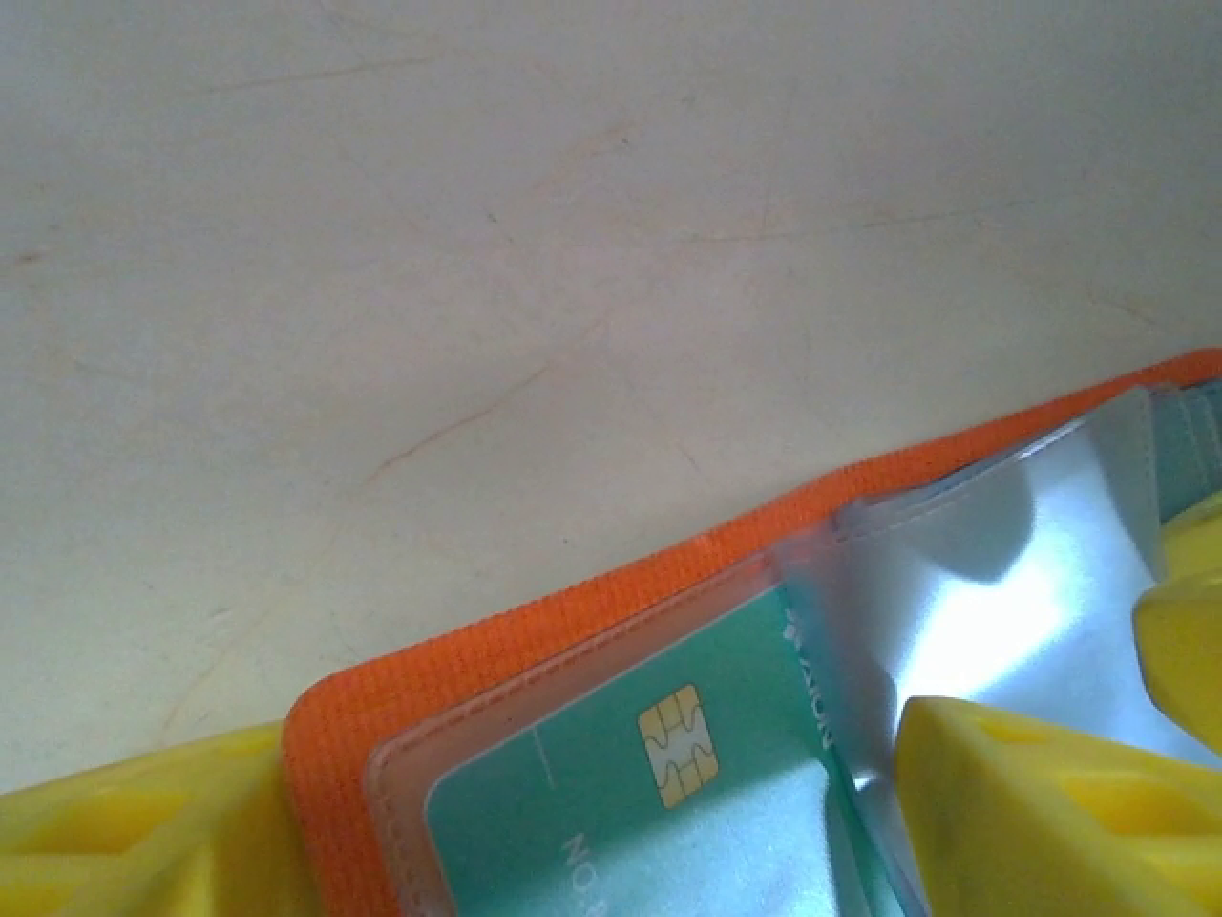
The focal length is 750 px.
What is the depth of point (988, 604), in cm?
10.3
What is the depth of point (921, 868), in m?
0.088
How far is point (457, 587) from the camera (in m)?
0.093
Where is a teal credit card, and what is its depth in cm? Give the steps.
Location: (669, 793)
Endpoints: (439, 862), (828, 748)
Size in pixels = √((828 − 439)² + (862 − 748)²) = 405 px
Physical size ≈ 4.8 cm
Depth = focal length × physical size / size in pixels = 750 × 4.8 / 405 = 8.9 cm
